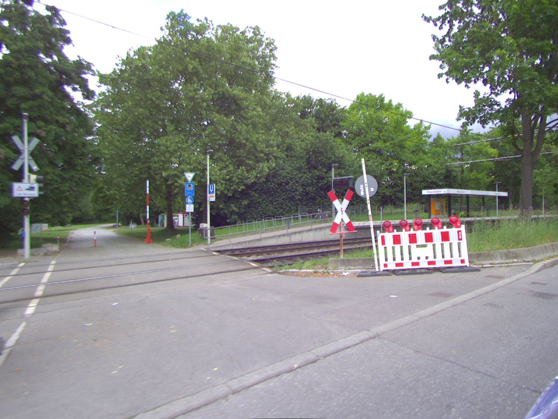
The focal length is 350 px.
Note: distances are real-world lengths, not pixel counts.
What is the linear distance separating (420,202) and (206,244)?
3163cm

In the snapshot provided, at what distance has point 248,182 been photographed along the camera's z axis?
2719 cm

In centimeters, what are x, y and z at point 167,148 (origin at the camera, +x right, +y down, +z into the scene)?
(-819, -429, 2574)

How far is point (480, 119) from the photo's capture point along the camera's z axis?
44.3 feet

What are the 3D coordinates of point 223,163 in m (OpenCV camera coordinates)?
(-4.36, -3.49, 27.23)

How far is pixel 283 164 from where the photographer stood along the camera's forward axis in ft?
94.2

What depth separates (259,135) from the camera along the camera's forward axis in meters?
27.4

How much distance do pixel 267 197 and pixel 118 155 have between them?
12896 mm

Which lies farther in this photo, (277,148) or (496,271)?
(277,148)

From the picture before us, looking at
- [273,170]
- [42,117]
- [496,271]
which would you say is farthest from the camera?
[273,170]

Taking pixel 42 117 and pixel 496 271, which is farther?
pixel 42 117

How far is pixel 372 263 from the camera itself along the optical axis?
9556 millimetres

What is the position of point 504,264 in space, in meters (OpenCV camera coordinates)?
(5.68, 1.32, 8.59)

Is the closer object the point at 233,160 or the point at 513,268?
the point at 513,268

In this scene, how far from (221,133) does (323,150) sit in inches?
348

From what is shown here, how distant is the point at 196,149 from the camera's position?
2770cm

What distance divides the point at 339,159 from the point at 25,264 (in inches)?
927

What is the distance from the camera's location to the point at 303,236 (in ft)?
71.2

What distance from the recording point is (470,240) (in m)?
10.0

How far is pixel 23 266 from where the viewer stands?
11.9m

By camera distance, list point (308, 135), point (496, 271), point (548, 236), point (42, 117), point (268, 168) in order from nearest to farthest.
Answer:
point (496, 271), point (548, 236), point (42, 117), point (268, 168), point (308, 135)

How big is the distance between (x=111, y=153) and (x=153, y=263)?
18485 millimetres

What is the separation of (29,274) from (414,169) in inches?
1598
